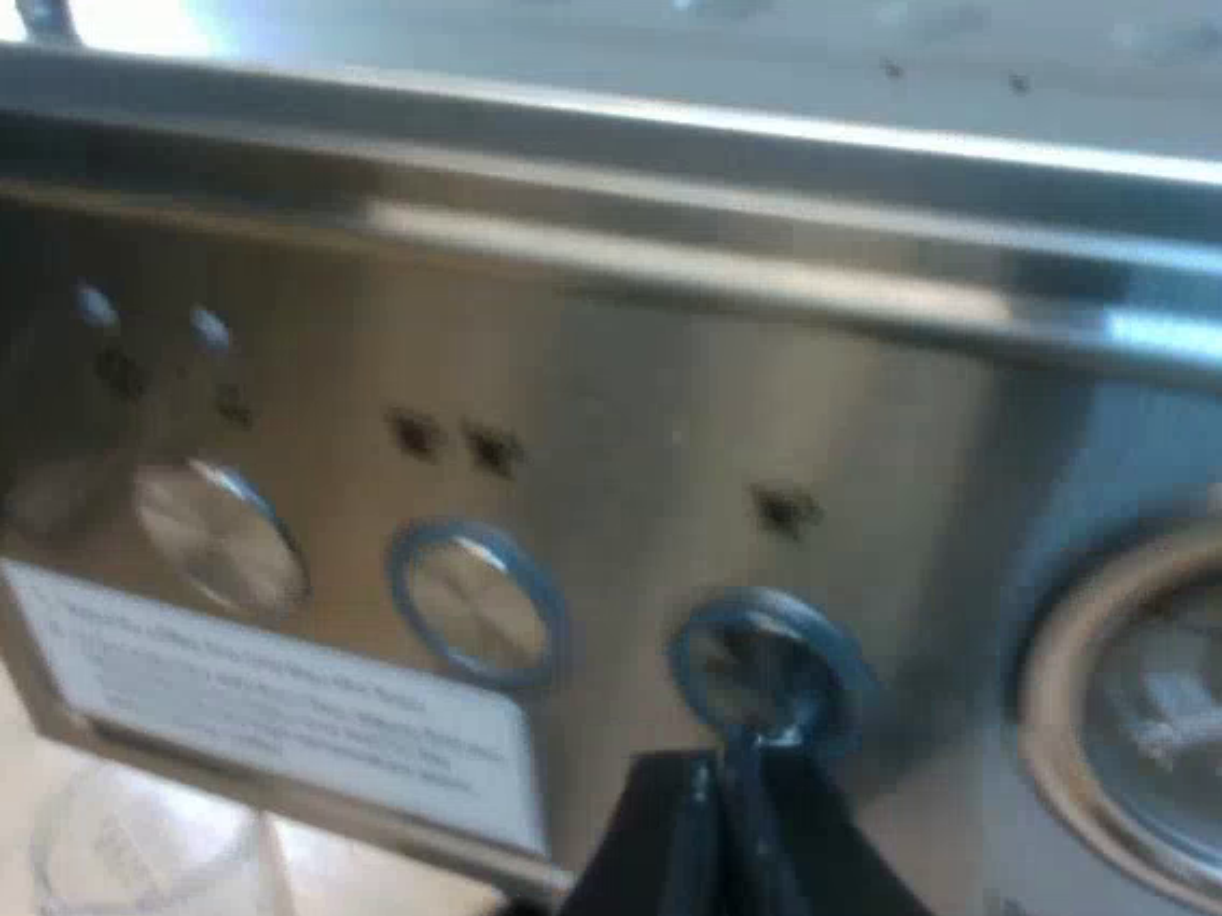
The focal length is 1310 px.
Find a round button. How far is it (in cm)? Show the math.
Position in the image: (207, 522)
Edges: (152, 466), (292, 607)
Size in the image = sqrt((292 - 152)^2 + (607 - 466)^2) = 199 px
Physical size ≈ 2.0 cm
Distance = focal length * physical size / size in the image = 1310 * 2.0 / 199 = 13.2 cm
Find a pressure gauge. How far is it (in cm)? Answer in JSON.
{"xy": [1199, 688], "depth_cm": 10.7}
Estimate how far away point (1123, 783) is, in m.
0.114
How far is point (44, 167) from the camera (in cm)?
11.8
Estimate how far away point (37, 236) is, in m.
0.122
